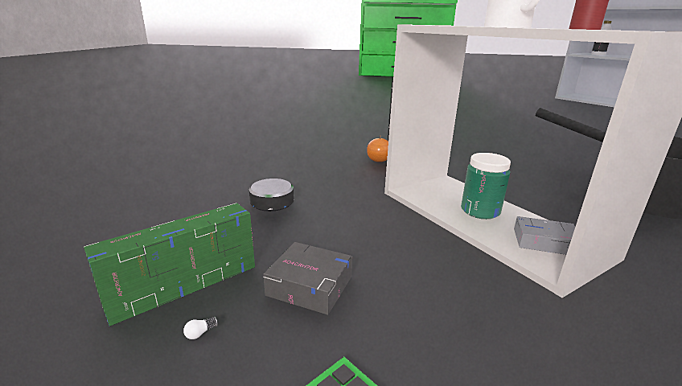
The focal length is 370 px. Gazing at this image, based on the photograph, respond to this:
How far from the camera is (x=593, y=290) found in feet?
1.678

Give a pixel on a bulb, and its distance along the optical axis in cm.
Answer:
(199, 327), 41.3 cm

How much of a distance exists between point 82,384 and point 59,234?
1.137 ft

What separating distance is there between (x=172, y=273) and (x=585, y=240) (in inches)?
20.31

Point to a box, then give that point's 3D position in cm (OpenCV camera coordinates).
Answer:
(309, 277), at (-4.0, 10.5, 46.8)

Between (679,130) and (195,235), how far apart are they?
65.28 inches

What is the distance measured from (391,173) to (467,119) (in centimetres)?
79.6

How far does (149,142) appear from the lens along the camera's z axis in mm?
1072

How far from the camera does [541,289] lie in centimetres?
51.2

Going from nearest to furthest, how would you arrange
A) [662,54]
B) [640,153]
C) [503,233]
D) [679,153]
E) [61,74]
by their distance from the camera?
1. [662,54]
2. [640,153]
3. [503,233]
4. [679,153]
5. [61,74]

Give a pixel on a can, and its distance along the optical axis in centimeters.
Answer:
[271,195], 68.9 centimeters

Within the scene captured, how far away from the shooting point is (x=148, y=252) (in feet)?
1.421

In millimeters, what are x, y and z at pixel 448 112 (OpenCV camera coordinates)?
(226, -170, 785)

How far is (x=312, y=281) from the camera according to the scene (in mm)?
461

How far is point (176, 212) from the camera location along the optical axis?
0.691 m

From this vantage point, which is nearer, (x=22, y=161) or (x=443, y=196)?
(x=443, y=196)

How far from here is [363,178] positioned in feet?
2.832

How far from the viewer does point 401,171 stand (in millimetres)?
776

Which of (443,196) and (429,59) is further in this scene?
(443,196)

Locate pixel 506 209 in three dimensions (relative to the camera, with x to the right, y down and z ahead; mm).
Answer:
(312, 31, 706)
